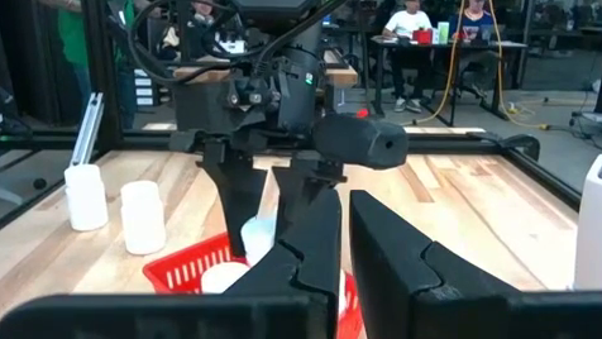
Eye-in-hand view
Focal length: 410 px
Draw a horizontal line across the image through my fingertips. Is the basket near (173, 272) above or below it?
In the image, the basket near (173, 272) is below the fingertips.
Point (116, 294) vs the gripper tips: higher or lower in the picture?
Point (116, 294) is lower in the picture.
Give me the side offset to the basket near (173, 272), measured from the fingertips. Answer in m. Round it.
Close to 0.12m to the left.
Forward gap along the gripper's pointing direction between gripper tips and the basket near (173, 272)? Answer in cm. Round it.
About 18cm along the axis.
